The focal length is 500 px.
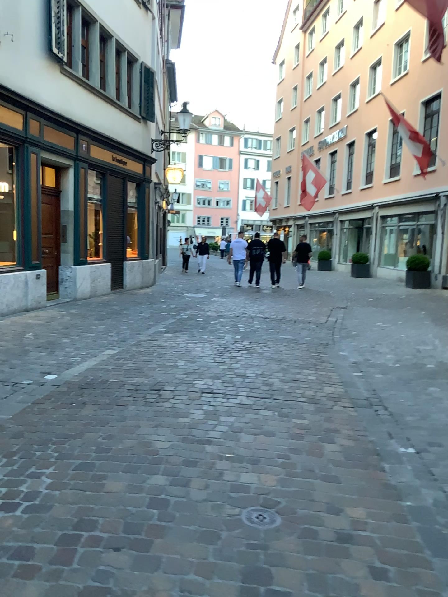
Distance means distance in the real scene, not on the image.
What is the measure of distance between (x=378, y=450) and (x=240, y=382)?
158cm

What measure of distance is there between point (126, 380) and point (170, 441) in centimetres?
144

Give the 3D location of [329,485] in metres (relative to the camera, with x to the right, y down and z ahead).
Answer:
(0.57, 1.04, 2.68)

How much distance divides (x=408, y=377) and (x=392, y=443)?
5.84 feet

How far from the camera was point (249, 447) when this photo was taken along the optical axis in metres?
3.08

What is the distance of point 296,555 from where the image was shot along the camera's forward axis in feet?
6.69

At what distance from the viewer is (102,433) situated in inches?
127

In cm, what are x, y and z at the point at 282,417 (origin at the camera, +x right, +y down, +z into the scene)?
(44, 93, 365)

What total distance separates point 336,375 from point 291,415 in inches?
52.0

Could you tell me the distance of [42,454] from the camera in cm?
291

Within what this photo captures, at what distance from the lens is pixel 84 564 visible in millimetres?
1914

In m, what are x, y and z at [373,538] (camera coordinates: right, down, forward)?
(0.67, 1.10, 2.21)

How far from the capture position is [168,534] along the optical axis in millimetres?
2135

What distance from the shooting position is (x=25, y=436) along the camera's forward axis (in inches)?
126

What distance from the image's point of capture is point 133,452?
2.94 metres

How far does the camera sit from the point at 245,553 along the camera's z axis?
79.6 inches

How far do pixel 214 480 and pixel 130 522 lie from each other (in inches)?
22.2
